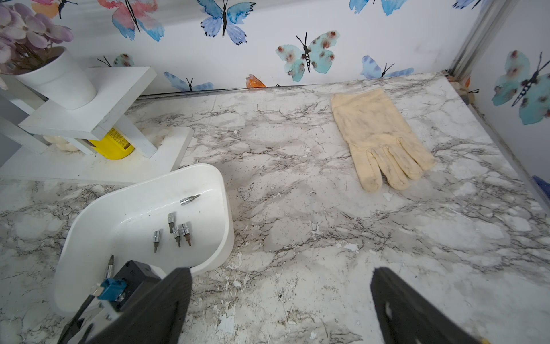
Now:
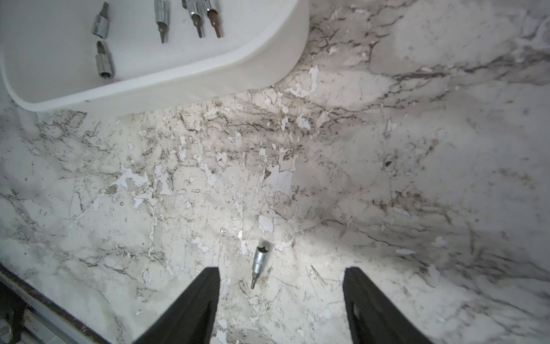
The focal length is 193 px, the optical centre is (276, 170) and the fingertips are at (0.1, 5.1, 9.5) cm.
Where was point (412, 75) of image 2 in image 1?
[281, 250]
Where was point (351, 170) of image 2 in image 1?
[264, 305]
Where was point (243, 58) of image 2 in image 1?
[212, 260]
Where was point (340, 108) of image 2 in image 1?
[254, 271]
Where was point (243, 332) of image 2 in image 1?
out of view
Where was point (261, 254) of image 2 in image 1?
out of view
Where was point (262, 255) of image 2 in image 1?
out of view
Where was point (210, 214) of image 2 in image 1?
out of view
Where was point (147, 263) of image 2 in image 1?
out of view
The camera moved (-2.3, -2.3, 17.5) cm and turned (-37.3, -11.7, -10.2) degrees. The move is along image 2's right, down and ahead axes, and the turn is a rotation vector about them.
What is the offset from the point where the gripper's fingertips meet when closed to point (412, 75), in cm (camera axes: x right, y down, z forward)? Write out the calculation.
Same point in image 1: (281, 250)
Lens distortion: small
Corrected for the turn = (281, 250) rotated by (37.3, 11.7, 10.2) degrees = (319, 123)
Shift in x = 319 − 412 = -93 px
Pixels from centre = 319 − 276 = 43 px
Depth = (focal length × move right − pixels from centre × move ahead) / shift = (193 × (-2.3) − 43 × 17.5) / (-93) = (-443.9 − 752.5) / (-93) = -1196.4 / (-93) = 12.9 cm
Right of the camera ≈ 9.1 cm
Down from the camera ≈ -6.0 cm
Offset = (right, down, depth) − fingertips = (9.1, -6.0, 12.9) − (0.1, 5.1, 9.5) = (9.0, -11.1, 3.4) cm
Is that point where the fingertips would close? no
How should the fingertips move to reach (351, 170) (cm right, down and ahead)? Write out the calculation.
Same point in image 1: (264, 305)
Lens distortion: small
Corrected for the turn = (264, 305) rotated by (37.3, 11.7, 10.2) degrees = (294, 162)
Shift in x = 294 − 351 = -57 px
Pixels from centre = 294 − 276 = 18 px
Depth = (focal length × move right − pixels from centre × move ahead) / shift = (193 × (-2.3) − 18 × 17.5) / (-57) = (-443.9 − 315) / (-57) = -758.9 / (-57) = 13.3 cm
Right of the camera = (x − centre x) × depth / focal length = (351 − 276) × 13.3 / 193 = 5.2 cm
Down from the camera = (y − centre y) × depth / focal length = (170 − 170) × 13.3 / 193 = 0.0 cm
Offset = (right, down, depth) − fingertips = (5.2, 0.0, 13.3) − (0.1, 5.1, 9.5) = (5.1, -5.1, 3.8) cm
Is that point where the fingertips would close? no
